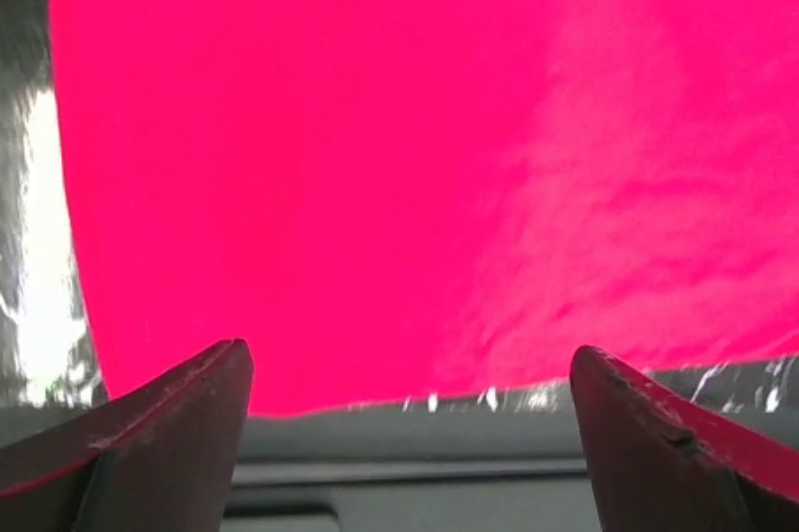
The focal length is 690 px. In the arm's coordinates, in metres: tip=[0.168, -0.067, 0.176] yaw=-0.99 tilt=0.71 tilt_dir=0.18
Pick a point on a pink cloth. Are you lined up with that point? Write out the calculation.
Pink cloth: pixel (434, 113)
Going straight down, the gripper lands at: (293, 231)
Offset right in the image ≈ 0.066 m
Offset up in the image ≈ 0.053 m
Image right, in the arm's axes = (cos(yaw), sin(yaw)) = (cos(-0.99), sin(-0.99)) = (0.549, -0.836)
Image up, in the arm's axes = (-sin(yaw), cos(yaw)) = (0.836, 0.549)
Move = offset right * image right + offset up * image up = 0.066 * (0.549, -0.836) + 0.053 * (0.836, 0.549) = (0.081, -0.026) m
New position = tip + move = (0.168, -0.067) + (0.081, -0.026) = (0.249, -0.093) m
Distance to move = sqrt(0.081^2 + (-0.026)^2) = 0.085 m
Lined up (within 0.02 m)? 0.085 >= 0.02, so no
